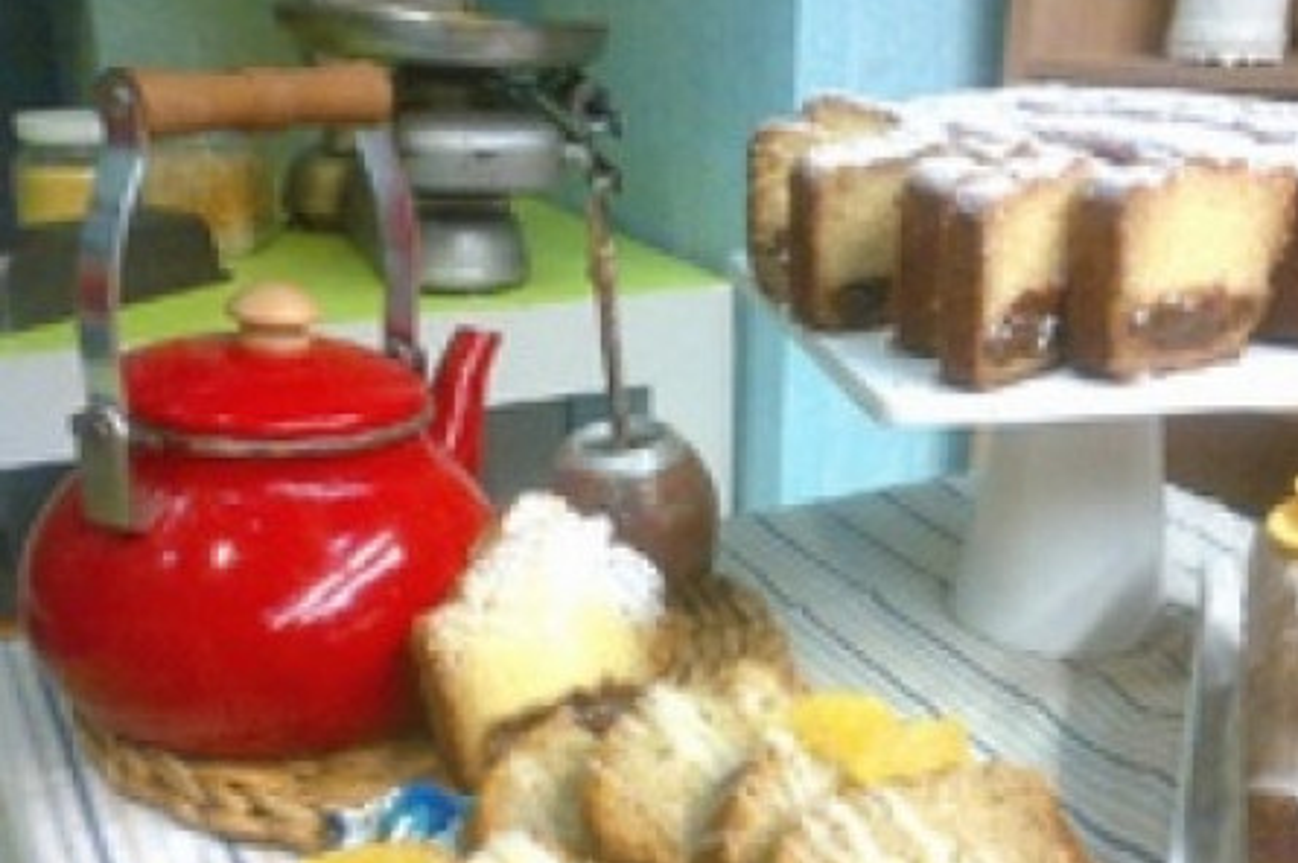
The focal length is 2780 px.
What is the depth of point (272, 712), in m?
0.943
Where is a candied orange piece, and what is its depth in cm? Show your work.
Pixel: (873, 736)
Opposite edges: (791, 718), (964, 753)
Span in the image = √((964 − 791)² + (753 − 718)²) = 177 px
Actual span ≈ 5.5 cm
Depth = focal length × actual span / span in the image = 2780 × 5.5 / 177 = 86.4 cm
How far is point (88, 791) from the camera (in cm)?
98.2
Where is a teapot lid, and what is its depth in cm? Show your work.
Pixel: (272, 380)
Opposite edges: (123, 371), (424, 386)
Span in the image = √((424 − 123)² + (386 − 371)²) = 301 px
Actual span ≈ 10.3 cm
Depth = focal length × actual span / span in the image = 2780 × 10.3 / 301 = 95.1 cm
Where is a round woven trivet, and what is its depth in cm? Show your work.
Pixel: (395, 762)
Opposite edges: (121, 791), (780, 628)
Span in the image = √((780 − 121)² + (791 − 628)²) = 679 px
Actual span ≈ 23.5 cm
Depth = focal length × actual span / span in the image = 2780 × 23.5 / 679 = 96.2 cm
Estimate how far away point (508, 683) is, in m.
0.942
